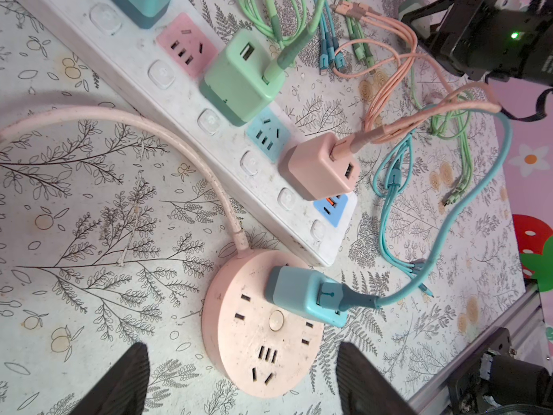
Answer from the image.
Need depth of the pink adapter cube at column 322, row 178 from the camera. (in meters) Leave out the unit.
0.197
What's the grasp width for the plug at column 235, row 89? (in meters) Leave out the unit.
0.049
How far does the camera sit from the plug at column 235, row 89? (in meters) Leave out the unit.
0.172
